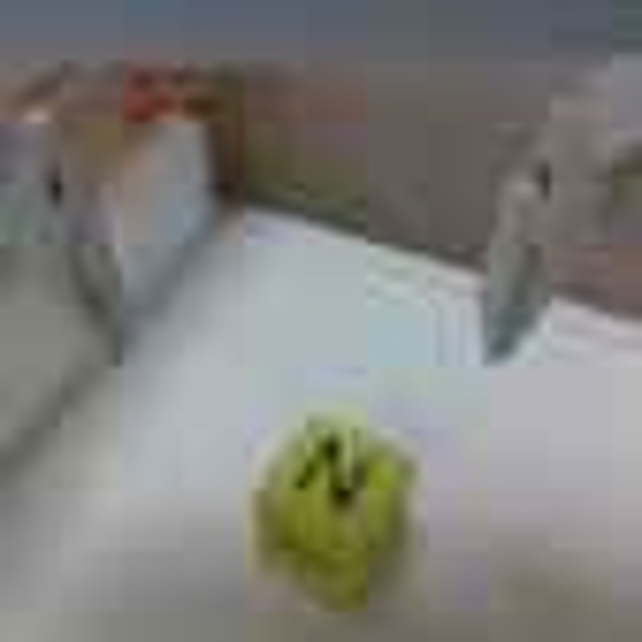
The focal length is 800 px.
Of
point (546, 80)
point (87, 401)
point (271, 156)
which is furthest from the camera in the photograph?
point (271, 156)

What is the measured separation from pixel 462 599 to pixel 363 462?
0.172 ft

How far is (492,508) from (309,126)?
195mm

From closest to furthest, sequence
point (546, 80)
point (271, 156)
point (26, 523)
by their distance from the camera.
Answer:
point (26, 523) → point (546, 80) → point (271, 156)

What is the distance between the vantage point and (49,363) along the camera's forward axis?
10.68 inches

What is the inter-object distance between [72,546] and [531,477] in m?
0.147

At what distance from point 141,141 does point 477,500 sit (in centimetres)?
16.3

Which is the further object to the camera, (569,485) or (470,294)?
(470,294)

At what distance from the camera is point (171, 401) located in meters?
0.285

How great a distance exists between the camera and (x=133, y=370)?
0.294 m

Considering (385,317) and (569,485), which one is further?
(385,317)

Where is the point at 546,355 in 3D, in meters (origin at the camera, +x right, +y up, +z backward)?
(0.082, -0.013, -0.303)

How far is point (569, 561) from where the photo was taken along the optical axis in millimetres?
246

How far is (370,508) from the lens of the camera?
0.216 meters

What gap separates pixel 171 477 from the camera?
26.4 centimetres

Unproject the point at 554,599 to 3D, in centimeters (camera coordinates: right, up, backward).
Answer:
(6.6, -8.2, -23.8)

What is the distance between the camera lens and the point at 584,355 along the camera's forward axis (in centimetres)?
30.3

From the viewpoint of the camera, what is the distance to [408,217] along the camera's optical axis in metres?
0.384

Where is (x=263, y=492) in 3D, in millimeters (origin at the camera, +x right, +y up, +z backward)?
(-18, -47, -219)

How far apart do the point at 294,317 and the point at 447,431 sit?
77 millimetres

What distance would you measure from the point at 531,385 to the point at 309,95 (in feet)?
0.531

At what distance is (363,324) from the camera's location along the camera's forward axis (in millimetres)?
312

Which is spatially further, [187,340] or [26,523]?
[187,340]
